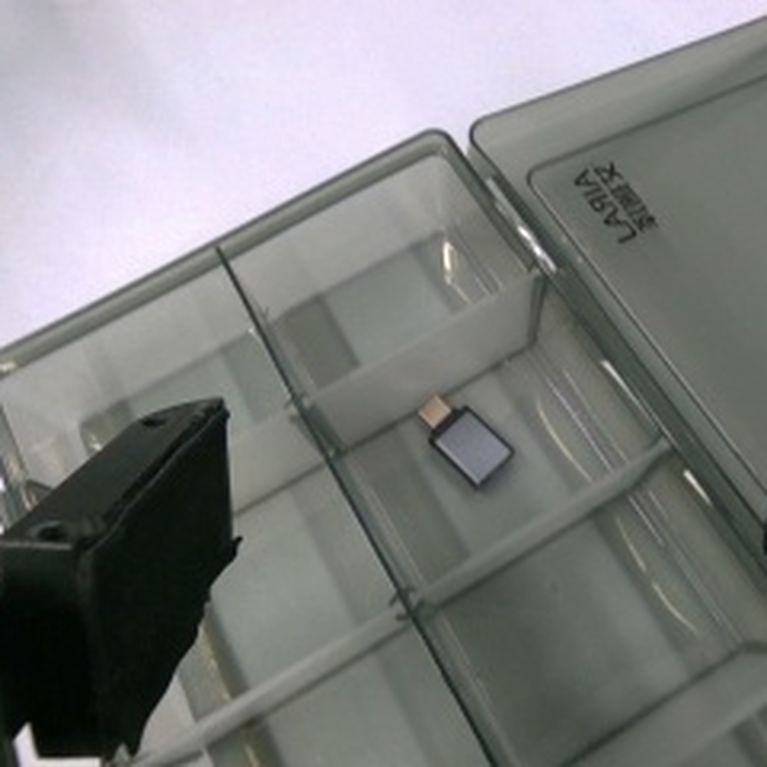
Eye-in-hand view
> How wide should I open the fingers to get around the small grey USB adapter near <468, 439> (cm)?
~1.4 centimeters
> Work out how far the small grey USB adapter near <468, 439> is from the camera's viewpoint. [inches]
~7.2 inches
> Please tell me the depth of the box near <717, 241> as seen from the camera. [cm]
~20.2 centimeters
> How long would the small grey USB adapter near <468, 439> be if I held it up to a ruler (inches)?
~1.1 inches
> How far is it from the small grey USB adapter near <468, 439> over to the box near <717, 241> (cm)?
~9.4 centimeters
